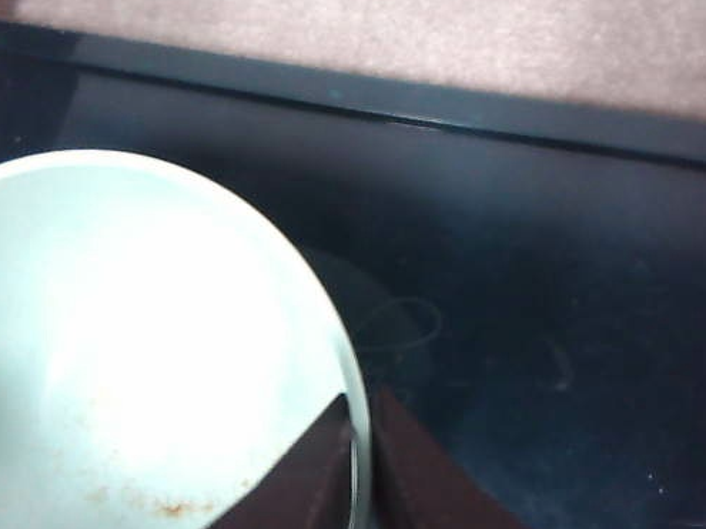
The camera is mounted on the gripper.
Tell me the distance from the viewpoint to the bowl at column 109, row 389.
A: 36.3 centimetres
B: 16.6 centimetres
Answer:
B: 16.6 centimetres
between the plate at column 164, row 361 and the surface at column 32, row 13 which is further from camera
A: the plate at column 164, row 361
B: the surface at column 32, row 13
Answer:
B: the surface at column 32, row 13
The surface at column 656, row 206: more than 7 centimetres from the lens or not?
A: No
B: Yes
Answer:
B: Yes
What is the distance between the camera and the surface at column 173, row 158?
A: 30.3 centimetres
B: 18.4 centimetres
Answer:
B: 18.4 centimetres
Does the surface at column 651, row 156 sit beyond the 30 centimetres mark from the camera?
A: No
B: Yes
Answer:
A: No
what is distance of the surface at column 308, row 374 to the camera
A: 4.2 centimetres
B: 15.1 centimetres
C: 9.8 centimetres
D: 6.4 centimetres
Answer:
B: 15.1 centimetres
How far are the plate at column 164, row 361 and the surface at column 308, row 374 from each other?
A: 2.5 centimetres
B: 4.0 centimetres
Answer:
B: 4.0 centimetres
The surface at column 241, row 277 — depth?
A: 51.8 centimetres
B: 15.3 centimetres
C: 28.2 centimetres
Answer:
B: 15.3 centimetres
